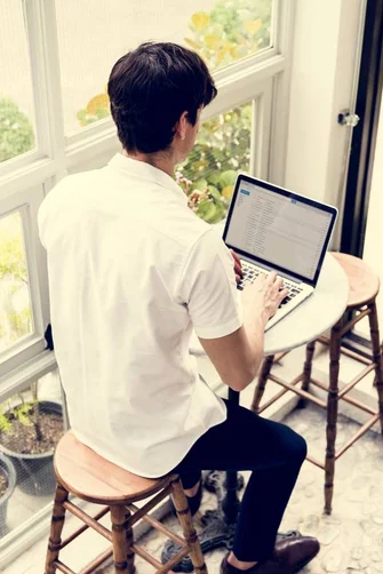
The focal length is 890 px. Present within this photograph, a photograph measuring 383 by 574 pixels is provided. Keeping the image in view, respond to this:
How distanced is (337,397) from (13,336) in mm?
1045

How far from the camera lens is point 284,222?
2.49 metres

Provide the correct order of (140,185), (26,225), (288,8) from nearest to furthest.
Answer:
(140,185)
(26,225)
(288,8)

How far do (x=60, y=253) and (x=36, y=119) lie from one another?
21.5 inches

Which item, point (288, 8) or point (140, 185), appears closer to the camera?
point (140, 185)

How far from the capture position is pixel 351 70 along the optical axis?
9.88 ft

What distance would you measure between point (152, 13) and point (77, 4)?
1.03ft

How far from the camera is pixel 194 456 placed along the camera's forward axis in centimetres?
221

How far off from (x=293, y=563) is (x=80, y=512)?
824 mm

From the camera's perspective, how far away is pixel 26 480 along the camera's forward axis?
9.06ft

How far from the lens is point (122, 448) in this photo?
6.75ft

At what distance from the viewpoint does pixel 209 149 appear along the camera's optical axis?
9.78 ft

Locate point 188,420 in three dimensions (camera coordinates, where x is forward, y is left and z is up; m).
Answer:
(2.06, 0.01, -0.31)

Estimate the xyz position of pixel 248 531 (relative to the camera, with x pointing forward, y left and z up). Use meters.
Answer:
(2.50, -0.16, -0.69)

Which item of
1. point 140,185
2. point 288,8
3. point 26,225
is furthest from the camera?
point 288,8

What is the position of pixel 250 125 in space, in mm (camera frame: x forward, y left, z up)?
(3109, -209, 568)

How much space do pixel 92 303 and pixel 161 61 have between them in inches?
20.6

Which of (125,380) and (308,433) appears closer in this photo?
(125,380)

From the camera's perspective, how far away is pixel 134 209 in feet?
5.90

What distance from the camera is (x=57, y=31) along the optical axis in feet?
7.42

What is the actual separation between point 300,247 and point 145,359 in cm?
77

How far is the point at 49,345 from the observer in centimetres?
260
